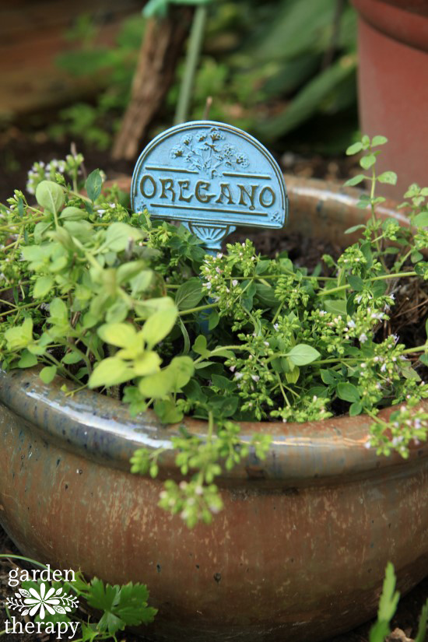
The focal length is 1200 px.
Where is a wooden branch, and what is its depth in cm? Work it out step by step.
Pixel: (152, 78)
Endpoints: (122, 157), (178, 8)
Size in pixels = sqrt((178 - 122)^2 + (157 - 8)^2) = 159 px
Actual size ≈ 16.0 cm
Distance from the camera = focal length * actual size / size in pixels = 1200 * 16.0 / 159 = 120.8 cm
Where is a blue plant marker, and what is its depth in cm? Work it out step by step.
Pixel: (210, 181)
Endpoints: (135, 166), (286, 197)
Size in pixels = sqrt((286 - 135)^2 + (197 - 166)^2) = 154 px
Actual size ≈ 8.6 cm
Distance from the camera = focal length * actual size / size in pixels = 1200 * 8.6 / 154 = 67.0 cm
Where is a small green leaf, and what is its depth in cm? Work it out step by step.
Pixel: (110, 373)
Endpoints: (89, 380), (131, 368)
Size in pixels = sqrt((131 - 89)^2 + (380 - 368)^2) = 44 px
Actual size ≈ 2.0 cm
Distance from the camera = focal length * actual size / size in pixels = 1200 * 2.0 / 44 = 54.5 cm
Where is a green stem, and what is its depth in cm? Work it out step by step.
Pixel: (191, 64)
Endpoints: (177, 124), (202, 5)
Size in pixels = sqrt((202 - 177)^2 + (124 - 5)^2) = 122 px
Actual size ≈ 11.8 cm
Distance from the camera = focal length * actual size / size in pixels = 1200 * 11.8 / 122 = 116.1 cm
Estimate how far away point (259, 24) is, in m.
1.502
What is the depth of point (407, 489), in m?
0.633
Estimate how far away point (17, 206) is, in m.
0.660
